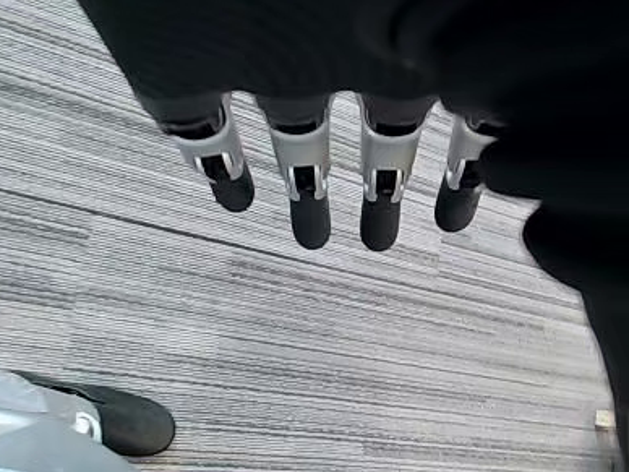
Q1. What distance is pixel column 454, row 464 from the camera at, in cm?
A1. 60.7 centimeters or so.

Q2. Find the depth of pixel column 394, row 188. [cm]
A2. 17.3 centimeters, roughly.

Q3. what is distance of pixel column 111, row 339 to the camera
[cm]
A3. It's about 50.8 centimeters away.

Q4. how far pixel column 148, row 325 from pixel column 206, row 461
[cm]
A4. Around 15.4 centimeters.

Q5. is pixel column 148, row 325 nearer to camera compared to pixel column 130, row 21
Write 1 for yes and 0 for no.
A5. 0

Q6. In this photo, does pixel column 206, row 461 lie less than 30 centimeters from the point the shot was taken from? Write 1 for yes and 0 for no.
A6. 0

